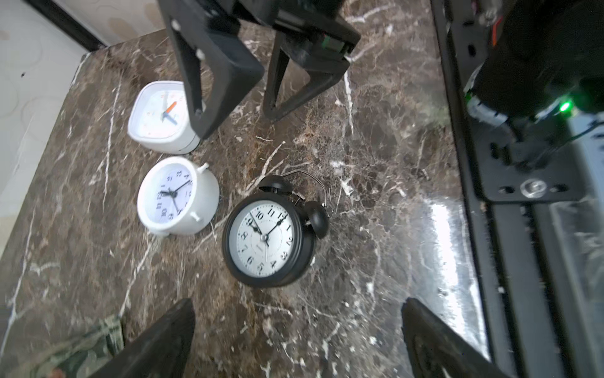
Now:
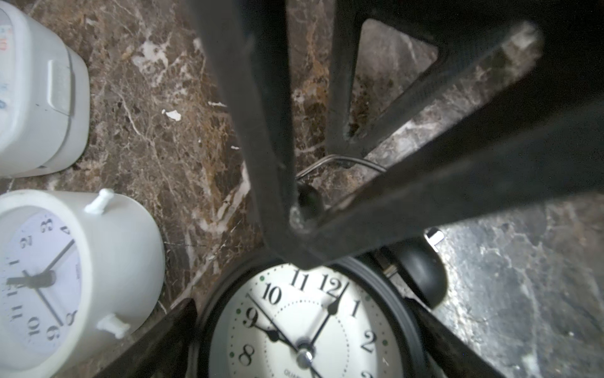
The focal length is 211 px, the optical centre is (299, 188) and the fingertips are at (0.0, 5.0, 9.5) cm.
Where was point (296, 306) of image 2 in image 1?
[267, 222]
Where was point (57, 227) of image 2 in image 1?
[182, 175]
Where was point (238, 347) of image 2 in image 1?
[242, 232]
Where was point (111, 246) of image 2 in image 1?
[202, 186]
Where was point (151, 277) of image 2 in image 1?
[212, 206]
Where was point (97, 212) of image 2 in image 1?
[200, 171]
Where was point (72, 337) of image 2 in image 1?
[181, 215]
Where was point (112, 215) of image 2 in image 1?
[204, 175]
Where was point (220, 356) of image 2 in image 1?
[234, 234]
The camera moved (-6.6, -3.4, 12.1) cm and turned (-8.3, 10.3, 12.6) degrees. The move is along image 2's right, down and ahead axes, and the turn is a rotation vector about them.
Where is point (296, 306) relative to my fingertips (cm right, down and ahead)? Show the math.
In image 1: (267, 222)
Lens distortion: small
With the camera's turn undone = (267, 222) rotated by (8.3, -10.3, -12.6) degrees = (233, 203)
Disparity in y = 203 - 306 = -103 px
Pixels from centre = 203 - 188 = 15 px
Depth = (focal length × move down - pixels from centre × move ahead) / disparity = (211 × (-3.4) - 15 × 12.1) / (-103) = (-717.4 - 181.5) / (-103) = -898.9 / (-103) = 8.7 cm
Right of the camera ≈ -0.1 cm
Down from the camera ≈ 4.6 cm
Offset = (right, down, depth) - fingertips = (-0.1, 4.6, 8.7) - (0.0, 5.0, 9.5) = (-0.1, -0.4, -0.8) cm
Between the fingers? yes
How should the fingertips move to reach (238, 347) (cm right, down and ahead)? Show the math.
In image 1: (242, 232)
Lens distortion: small
With the camera's turn undone = (242, 232) rotated by (8.3, -10.3, -12.6) degrees = (209, 219)
Disparity in y = 219 - 347 = -128 px
Pixels from centre = 219 - 188 = 31 px
Depth = (focal length × move down - pixels from centre × move ahead) / disparity = (211 × (-3.4) - 31 × 12.1) / (-128) = (-717.4 - 375.1) / (-128) = -1092.5 / (-128) = 8.5 cm
Right of the camera ≈ -2.4 cm
Down from the camera ≈ 6.0 cm
Offset = (right, down, depth) - fingertips = (-2.4, 6.0, 8.5) - (0.0, 5.0, 9.5) = (-2.4, 1.0, -1.0) cm
Between the fingers? maybe
